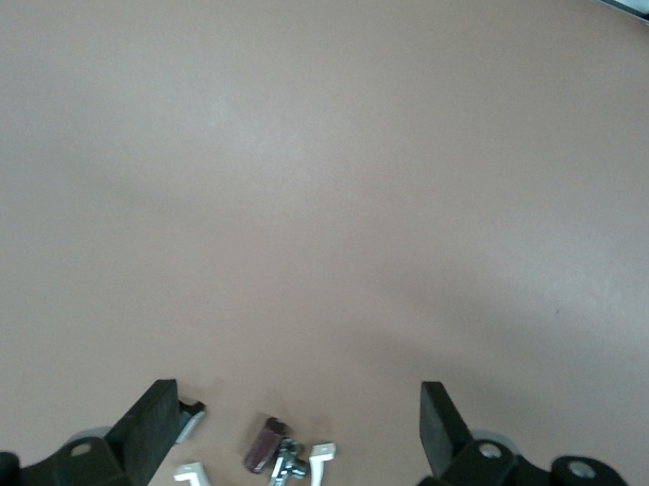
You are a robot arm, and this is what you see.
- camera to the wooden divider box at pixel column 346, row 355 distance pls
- I can't spot any wooden divider box.
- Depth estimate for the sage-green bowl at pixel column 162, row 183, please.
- I can't tell, because I don't see any sage-green bowl.
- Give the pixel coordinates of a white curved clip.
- column 319, row 462
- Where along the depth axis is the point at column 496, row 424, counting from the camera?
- About 477 millimeters.
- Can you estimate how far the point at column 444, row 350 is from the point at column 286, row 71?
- About 368 millimeters.
